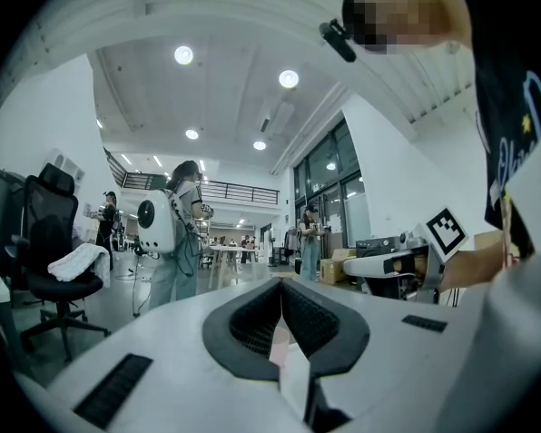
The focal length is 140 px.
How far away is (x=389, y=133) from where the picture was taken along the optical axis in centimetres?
186.5

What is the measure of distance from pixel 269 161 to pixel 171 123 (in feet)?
16.48

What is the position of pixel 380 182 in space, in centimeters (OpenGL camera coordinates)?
(212.4, 66.2, -214.6)

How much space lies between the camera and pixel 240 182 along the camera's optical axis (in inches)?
253.31

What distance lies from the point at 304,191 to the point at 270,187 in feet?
6.14

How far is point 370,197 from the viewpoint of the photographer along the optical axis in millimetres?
2348

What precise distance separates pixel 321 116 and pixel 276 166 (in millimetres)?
3148

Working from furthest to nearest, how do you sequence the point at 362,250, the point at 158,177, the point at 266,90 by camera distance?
the point at 158,177, the point at 266,90, the point at 362,250

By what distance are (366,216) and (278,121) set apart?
14.285 feet

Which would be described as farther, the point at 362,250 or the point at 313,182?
the point at 313,182

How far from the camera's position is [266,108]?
388.1 cm

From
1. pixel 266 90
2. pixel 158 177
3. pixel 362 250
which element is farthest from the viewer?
pixel 158 177

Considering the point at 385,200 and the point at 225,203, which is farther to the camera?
the point at 225,203

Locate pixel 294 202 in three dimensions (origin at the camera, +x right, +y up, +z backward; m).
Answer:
(1.064, 0.604, -5.961)

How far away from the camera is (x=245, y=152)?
21.406 feet

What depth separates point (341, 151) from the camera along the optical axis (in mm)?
3674

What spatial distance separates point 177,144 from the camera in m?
5.74

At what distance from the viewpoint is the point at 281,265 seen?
5.45 m

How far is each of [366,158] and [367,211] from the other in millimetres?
1197

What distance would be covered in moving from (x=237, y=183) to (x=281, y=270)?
14.342 feet

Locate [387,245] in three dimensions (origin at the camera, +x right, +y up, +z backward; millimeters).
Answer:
(1453, -375, -1372)

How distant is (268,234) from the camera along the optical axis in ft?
20.48
